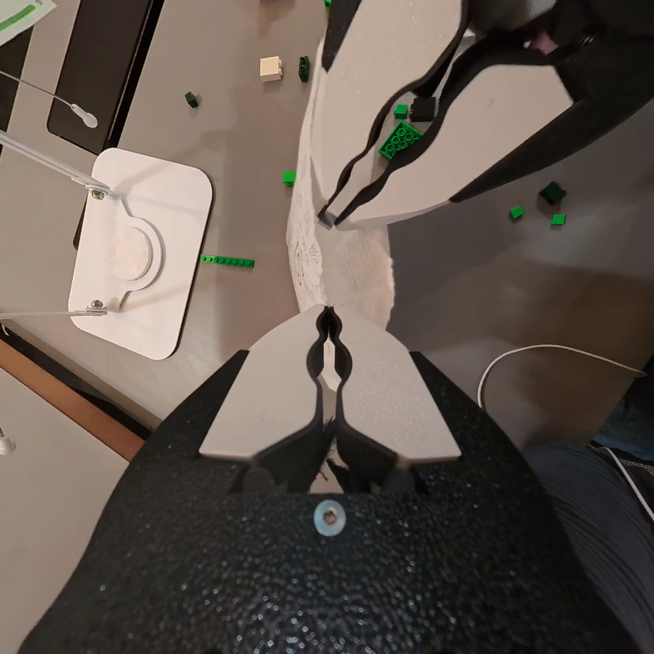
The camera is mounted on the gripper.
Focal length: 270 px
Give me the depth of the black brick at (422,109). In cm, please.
24.6
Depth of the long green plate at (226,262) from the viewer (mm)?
301
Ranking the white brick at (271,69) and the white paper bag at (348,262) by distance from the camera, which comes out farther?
white brick
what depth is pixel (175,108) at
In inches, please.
12.1
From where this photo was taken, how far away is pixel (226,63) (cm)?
29.2
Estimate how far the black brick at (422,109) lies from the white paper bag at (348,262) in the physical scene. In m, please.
0.196
